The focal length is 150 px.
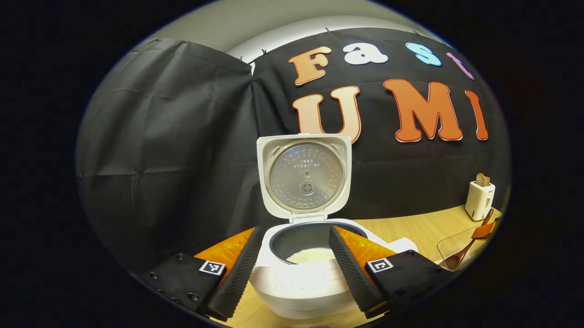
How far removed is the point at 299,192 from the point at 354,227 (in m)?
0.174

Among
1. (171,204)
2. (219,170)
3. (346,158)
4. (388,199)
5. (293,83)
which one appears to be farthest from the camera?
(293,83)

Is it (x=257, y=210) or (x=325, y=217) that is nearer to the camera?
(x=325, y=217)

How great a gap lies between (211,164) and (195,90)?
0.476 metres

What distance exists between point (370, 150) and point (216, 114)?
763 millimetres

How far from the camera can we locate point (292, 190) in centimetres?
37.5

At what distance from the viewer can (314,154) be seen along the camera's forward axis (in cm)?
36.0

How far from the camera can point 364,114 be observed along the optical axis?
1.679 feet

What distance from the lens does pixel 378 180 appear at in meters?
0.529

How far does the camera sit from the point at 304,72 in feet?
2.189

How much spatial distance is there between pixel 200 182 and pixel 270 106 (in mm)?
663

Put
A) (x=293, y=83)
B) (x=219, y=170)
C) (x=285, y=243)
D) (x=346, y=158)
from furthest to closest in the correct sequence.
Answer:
(x=293, y=83)
(x=219, y=170)
(x=346, y=158)
(x=285, y=243)

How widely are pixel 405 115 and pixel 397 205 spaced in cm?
44.0

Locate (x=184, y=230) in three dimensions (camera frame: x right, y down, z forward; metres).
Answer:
(-0.457, 0.310, 0.442)

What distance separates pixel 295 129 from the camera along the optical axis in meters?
0.745

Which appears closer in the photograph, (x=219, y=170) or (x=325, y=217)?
(x=325, y=217)

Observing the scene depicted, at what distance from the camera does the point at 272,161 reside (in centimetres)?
35.5

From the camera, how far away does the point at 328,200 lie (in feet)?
1.269

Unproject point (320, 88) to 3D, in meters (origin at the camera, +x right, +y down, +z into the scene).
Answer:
(0.148, -0.437, 0.615)

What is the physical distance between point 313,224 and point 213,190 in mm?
486

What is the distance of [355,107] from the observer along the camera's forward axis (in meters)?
0.528

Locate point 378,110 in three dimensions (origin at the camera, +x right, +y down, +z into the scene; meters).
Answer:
(0.353, -0.256, 0.477)
